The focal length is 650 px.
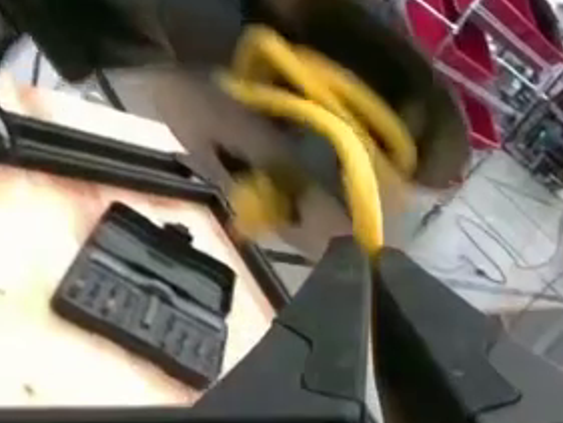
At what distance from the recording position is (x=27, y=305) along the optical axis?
0.532 metres

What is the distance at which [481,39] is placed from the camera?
319.2 cm

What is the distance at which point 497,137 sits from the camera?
3663 mm

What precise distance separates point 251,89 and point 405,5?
10.551 feet

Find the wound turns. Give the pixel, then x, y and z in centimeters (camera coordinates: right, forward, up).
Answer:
(315, 115), at (0.7, 13.1, 2.0)

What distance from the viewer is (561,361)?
291.2cm

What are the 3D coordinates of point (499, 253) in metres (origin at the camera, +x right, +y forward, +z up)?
(1.482, 4.365, -0.281)

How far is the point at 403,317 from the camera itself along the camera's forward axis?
0.081 meters

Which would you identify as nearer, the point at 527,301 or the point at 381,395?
the point at 381,395

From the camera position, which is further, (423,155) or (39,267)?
(39,267)

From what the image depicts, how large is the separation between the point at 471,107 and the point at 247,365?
148.28 inches

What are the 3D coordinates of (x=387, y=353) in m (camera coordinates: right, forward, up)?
(0.015, 0.090, -0.019)

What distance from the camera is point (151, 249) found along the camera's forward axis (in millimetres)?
676

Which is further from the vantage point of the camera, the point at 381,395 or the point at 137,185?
the point at 137,185

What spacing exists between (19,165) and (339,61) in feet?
1.942

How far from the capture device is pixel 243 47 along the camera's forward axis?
0.160 meters

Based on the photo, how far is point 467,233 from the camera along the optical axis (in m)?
4.309

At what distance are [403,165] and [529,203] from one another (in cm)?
501.0

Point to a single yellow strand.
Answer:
(361,221)
